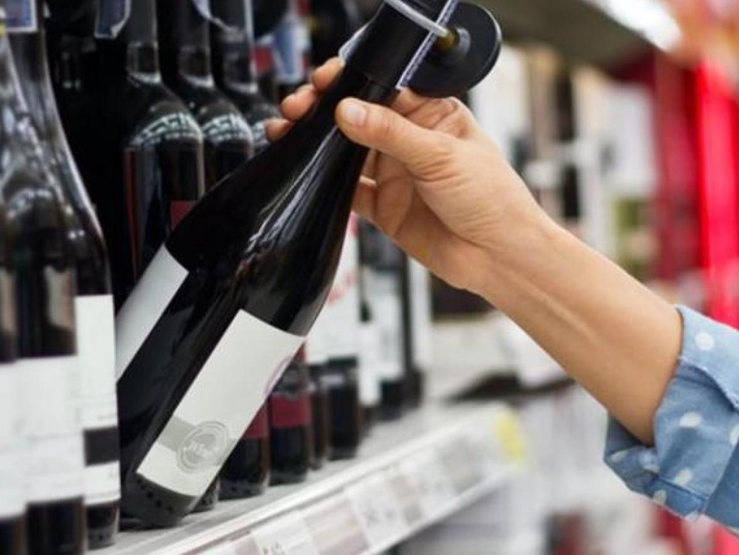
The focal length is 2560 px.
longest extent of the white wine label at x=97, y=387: 0.10 meters
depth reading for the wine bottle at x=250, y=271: 1.30 meters
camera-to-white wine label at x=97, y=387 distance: 1.20 meters
